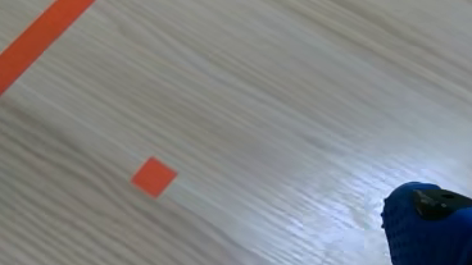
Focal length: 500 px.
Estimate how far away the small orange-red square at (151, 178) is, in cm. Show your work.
True size ≈ 2.2 cm
Endpoints: (142, 191), (165, 162)
Size in the image = √((165 − 142)² + (191 − 162)²) = 37 px
Distance = focal length × true size / size in the image = 500 × 2.2 / 37 = 29.7 cm
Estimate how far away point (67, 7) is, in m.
0.333
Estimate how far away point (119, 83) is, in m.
0.317
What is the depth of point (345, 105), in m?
0.333
